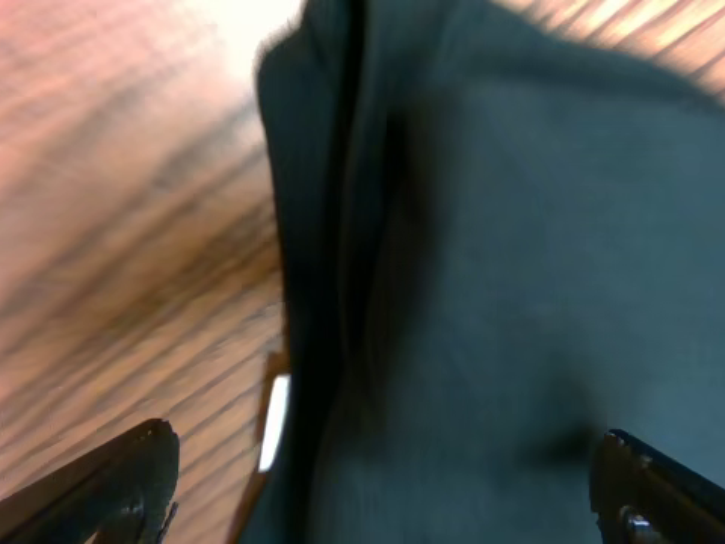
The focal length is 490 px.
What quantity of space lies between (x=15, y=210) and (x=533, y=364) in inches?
5.31

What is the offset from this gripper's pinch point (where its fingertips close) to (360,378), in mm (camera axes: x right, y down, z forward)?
(-5, -6, 36)

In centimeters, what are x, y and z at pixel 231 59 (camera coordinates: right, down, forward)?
(-3.1, -5.1, 11.8)

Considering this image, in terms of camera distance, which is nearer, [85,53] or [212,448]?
[85,53]

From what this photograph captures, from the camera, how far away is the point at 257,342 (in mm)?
131

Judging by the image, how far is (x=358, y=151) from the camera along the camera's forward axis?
0.125 metres

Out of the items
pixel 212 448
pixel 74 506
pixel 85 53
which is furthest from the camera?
pixel 212 448

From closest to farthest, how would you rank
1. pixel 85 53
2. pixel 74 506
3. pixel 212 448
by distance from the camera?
pixel 74 506
pixel 85 53
pixel 212 448

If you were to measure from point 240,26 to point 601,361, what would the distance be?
0.130m

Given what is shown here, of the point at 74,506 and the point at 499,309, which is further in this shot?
the point at 499,309

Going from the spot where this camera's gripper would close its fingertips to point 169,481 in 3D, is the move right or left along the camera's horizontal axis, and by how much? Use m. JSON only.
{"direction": "left", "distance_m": 0.041}

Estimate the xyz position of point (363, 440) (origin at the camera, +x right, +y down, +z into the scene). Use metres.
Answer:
(0.000, 0.045, 0.130)

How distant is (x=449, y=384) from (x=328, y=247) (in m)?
0.048

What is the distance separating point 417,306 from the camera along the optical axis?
12.6 centimetres

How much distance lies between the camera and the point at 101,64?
11.5 cm

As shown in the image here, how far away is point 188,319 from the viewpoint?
0.128 metres

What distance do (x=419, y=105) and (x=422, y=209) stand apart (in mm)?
26

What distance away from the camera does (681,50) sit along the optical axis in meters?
0.131

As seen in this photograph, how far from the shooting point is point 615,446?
0.084 metres

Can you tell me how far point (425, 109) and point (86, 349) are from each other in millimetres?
104

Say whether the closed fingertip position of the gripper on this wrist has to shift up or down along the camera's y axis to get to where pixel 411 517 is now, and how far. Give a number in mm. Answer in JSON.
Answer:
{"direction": "down", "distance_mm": 32}

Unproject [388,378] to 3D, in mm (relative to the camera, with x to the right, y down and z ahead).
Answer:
(7, 28, 128)

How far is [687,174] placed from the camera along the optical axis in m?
0.134

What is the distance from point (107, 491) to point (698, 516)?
3.28 inches

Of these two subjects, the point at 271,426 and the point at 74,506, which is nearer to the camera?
the point at 74,506

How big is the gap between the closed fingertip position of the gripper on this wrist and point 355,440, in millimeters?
38

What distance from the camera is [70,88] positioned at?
0.115 m
